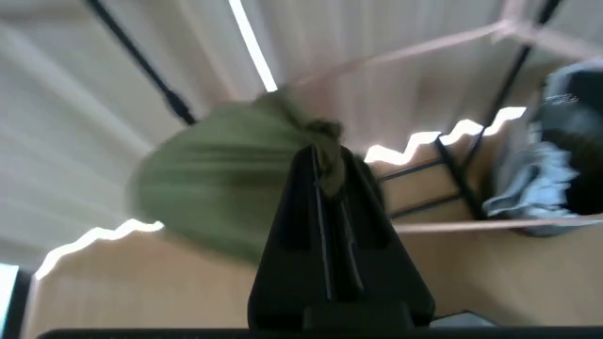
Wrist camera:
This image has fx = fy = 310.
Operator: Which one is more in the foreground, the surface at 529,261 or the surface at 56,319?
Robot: The surface at 529,261, it seems.
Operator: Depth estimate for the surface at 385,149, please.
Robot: Around 1307 millimeters.
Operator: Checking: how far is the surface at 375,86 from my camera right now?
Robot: The camera is 957 millimeters from the surface at 375,86.
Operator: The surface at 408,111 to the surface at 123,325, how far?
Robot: Around 1379 millimeters.
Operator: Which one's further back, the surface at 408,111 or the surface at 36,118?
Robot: The surface at 408,111 is farther.
